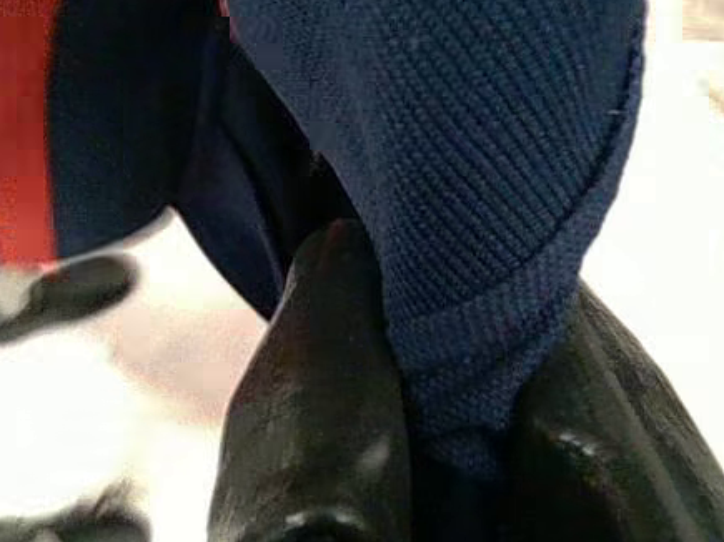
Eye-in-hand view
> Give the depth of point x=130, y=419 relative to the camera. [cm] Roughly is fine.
~69 cm
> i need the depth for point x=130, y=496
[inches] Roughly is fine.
~26 in
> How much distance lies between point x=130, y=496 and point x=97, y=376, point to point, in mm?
~125 mm
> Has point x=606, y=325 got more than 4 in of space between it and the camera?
nope
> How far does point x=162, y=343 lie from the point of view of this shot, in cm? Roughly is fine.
~71 cm
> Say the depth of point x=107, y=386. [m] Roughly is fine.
~0.69 m
